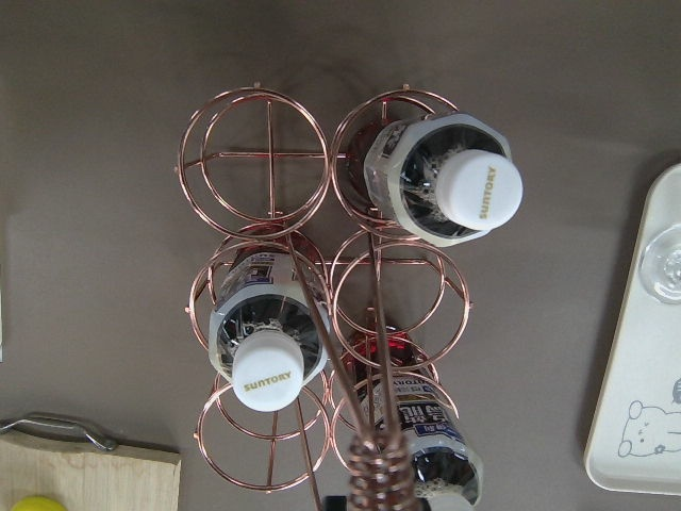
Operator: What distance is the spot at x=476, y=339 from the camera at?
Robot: The camera is separated from the spot at x=476, y=339 by 43.7 centimeters.
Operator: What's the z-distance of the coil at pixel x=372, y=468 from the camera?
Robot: The coil at pixel x=372, y=468 lies at roughly 17.1 centimeters from the camera.
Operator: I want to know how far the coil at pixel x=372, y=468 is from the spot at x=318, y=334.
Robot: Between the coil at pixel x=372, y=468 and the spot at x=318, y=334, the distance is 8.3 centimeters.
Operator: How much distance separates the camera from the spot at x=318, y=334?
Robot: In camera coordinates, the spot at x=318, y=334 has a depth of 24.2 centimeters.
